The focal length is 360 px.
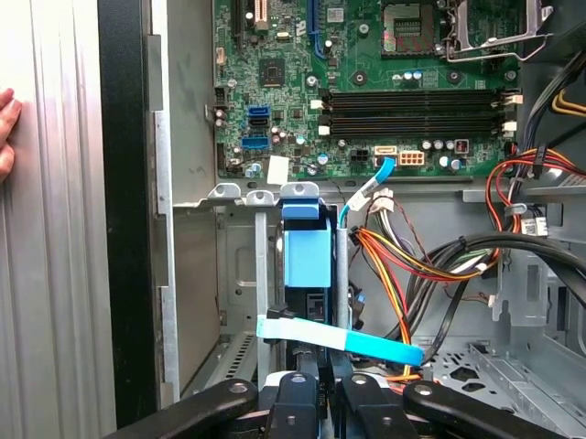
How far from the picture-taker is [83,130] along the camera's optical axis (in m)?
0.334

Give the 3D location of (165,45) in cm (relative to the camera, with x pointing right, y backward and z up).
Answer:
(-5.6, -15.7, 7.8)

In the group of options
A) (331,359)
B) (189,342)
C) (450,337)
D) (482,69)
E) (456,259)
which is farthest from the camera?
(450,337)

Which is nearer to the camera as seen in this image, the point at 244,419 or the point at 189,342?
the point at 244,419

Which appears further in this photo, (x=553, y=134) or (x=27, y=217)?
(x=27, y=217)

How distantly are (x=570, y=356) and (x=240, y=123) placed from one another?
0.294 metres

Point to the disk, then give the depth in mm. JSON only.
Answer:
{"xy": [307, 261], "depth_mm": 168}

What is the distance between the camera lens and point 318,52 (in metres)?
0.289

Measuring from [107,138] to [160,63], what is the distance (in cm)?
4.0

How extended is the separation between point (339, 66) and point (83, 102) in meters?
0.235

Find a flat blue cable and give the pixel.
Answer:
(366,343)

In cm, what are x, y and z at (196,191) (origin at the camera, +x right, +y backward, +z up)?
(-7.1, -26.5, 2.4)

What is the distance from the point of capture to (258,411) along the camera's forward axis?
10.2 centimetres

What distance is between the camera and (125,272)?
0.156m

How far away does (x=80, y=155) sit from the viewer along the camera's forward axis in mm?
335

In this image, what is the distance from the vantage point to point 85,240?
0.341m

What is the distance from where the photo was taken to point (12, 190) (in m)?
0.342

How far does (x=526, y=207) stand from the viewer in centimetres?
26.5

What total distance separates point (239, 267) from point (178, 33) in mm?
192
